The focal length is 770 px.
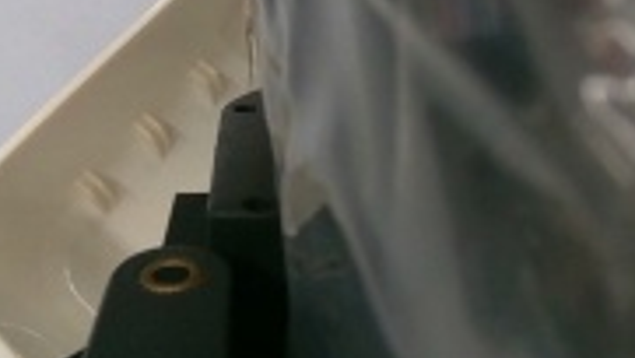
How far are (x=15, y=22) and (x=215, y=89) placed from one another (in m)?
0.083

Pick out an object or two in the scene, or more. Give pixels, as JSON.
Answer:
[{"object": "clear bag", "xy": [629, 64]}]

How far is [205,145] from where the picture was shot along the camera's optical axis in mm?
249

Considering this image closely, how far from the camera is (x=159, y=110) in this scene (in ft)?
0.780

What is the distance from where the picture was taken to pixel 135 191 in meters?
0.241

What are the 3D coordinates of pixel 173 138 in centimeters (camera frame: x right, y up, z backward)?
(-4.7, 1.3, -24.5)

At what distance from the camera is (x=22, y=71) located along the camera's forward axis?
0.262 metres

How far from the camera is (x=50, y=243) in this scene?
22.8 cm

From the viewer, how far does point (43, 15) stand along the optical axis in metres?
0.270

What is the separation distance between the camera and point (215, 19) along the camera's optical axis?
231 millimetres

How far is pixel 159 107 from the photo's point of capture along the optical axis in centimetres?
23.7

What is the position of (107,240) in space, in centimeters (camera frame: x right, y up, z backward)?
(-6.6, -1.9, -23.8)
